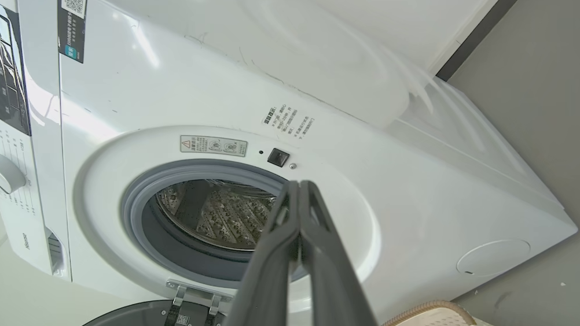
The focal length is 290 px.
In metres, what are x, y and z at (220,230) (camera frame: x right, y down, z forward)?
(-0.178, 0.170, 0.724)

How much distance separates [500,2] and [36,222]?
113.8cm

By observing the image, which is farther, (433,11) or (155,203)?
(433,11)

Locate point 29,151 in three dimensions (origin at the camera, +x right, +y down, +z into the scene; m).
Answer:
(-0.333, -0.015, 0.361)

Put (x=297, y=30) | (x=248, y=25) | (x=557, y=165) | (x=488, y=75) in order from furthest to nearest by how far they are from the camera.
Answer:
(x=488, y=75) → (x=557, y=165) → (x=297, y=30) → (x=248, y=25)

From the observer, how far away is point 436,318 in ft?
1.52

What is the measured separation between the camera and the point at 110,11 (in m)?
0.25

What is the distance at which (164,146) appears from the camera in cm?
35.9

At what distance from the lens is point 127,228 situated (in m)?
0.47

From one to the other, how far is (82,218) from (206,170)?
0.24 m

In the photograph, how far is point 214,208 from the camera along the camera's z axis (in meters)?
0.78

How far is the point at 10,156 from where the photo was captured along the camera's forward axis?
0.38m

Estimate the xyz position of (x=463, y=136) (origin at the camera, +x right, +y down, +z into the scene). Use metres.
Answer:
(0.289, -0.046, 0.469)

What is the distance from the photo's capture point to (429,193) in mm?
364

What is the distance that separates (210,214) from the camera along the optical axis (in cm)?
75.1

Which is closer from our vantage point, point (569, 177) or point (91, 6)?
point (91, 6)

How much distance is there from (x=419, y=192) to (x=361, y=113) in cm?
13.6

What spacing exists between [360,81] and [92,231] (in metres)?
0.50

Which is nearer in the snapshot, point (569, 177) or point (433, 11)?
point (569, 177)

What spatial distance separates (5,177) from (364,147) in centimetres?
47.0

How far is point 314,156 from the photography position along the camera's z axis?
0.33 metres

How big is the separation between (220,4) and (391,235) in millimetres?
393

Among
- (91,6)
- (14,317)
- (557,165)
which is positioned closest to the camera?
(91,6)
